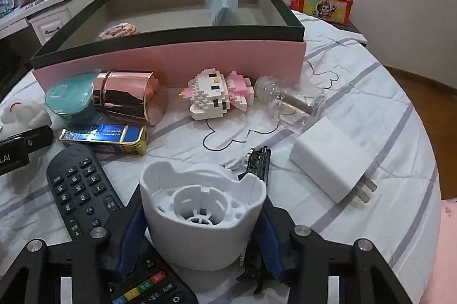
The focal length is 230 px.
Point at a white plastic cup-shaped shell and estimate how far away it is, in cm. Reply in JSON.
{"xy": [202, 211], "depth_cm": 10.2}
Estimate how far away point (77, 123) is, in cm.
18.2
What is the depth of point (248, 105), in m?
0.188
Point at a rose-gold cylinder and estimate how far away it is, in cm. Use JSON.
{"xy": [125, 98], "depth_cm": 16.7}
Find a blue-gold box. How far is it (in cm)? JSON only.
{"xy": [107, 138], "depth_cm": 16.6}
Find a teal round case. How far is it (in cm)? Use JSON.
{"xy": [70, 98], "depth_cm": 17.9}
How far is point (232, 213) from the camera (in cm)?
9.0
